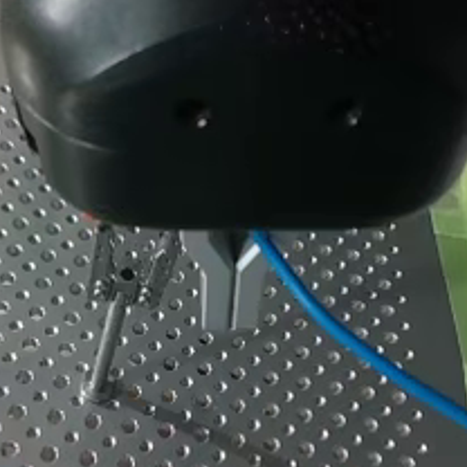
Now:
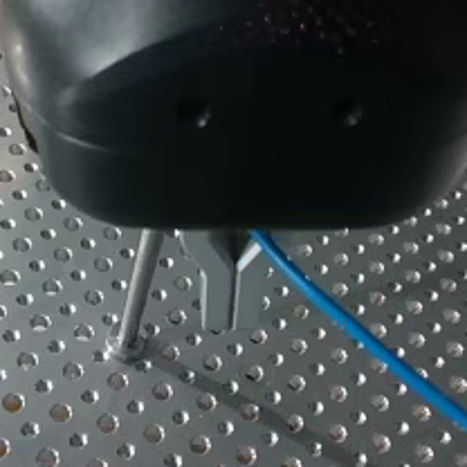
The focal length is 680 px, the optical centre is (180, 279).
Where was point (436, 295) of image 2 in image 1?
[348, 315]
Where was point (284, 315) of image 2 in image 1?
[225, 348]
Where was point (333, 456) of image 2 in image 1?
[270, 465]
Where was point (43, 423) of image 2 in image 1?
[36, 464]
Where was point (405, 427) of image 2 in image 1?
[325, 434]
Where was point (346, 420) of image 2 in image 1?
[279, 433]
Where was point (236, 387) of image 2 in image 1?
[189, 415]
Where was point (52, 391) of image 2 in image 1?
[41, 436]
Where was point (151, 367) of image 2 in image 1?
[119, 405]
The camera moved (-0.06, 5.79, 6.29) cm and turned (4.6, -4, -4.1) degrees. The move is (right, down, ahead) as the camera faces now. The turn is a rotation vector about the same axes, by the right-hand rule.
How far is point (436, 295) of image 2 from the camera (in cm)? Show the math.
Match in image 1: (348, 315)
Lens distortion: small
With the camera's turn undone = (348, 315) rotated by (-4.6, 4, 4.1) degrees = (396, 385)
Disparity in y = 385 - 295 = 90 px
Pixels from centre = 385 - 279 = 106 px
Depth = (focal length × move down - pixels from centre × move ahead) / disparity = (680 × 5.79 - 106 × 6.29) / 90 = (3937.2 - 666.74) / 90 = 3270.46 / 90 = 36.3 cm
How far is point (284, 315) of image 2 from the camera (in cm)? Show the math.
Match in image 1: (225, 348)
Lens distortion: small
With the camera's turn undone = (225, 348) rotated by (-4.6, 4, 4.1) degrees = (267, 409)
Disparity in y = 409 - 315 = 94 px
Pixels from centre = 409 - 279 = 130 px
Depth = (focal length × move down - pixels from centre × move ahead) / disparity = (680 × 5.79 - 130 × 6.29) / 94 = (3937.2 - 817.7) / 94 = 3119.5 / 94 = 33.2 cm
